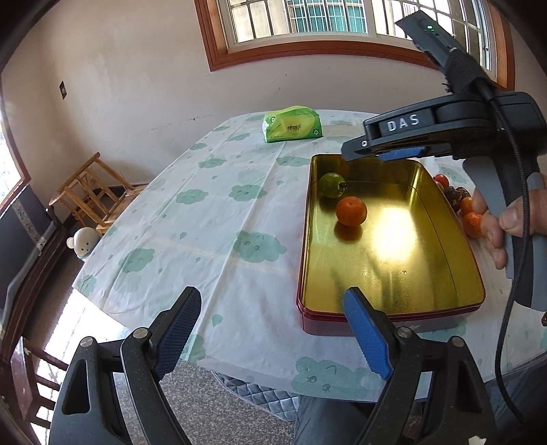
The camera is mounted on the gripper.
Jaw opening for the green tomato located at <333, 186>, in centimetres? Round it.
4 cm
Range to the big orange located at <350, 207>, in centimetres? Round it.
23 cm
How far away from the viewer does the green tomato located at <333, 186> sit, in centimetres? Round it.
27 cm
